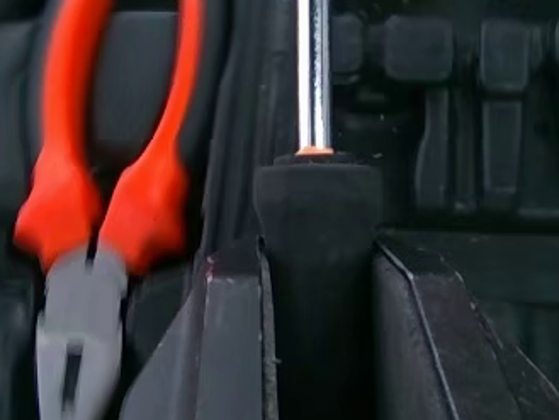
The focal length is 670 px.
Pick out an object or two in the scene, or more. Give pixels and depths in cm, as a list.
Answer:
- open black moulded-plastic tool case [534,70]: 16.3 cm
- orange-handled pliers [146,204]: 15.5 cm

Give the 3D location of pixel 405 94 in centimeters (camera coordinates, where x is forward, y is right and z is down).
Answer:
(16.9, 3.1, -2.9)

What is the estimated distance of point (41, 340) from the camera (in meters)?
0.15

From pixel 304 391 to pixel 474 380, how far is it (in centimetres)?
2.8

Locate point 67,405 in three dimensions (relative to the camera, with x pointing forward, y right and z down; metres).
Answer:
(0.144, -0.046, 0.043)

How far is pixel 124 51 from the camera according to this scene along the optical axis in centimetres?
18.3

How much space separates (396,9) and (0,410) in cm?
14.2

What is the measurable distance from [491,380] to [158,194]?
10.5 centimetres

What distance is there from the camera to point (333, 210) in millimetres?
90

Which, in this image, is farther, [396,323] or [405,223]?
[405,223]

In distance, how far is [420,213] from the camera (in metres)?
0.16

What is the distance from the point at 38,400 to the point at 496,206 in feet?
0.37

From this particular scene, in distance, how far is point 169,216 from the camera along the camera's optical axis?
156mm

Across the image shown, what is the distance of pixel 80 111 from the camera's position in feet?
0.57

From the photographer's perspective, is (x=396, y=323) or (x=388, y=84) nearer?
(x=396, y=323)

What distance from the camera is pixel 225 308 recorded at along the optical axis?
72 millimetres

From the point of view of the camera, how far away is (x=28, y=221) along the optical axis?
0.525 feet

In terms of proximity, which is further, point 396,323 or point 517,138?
point 517,138
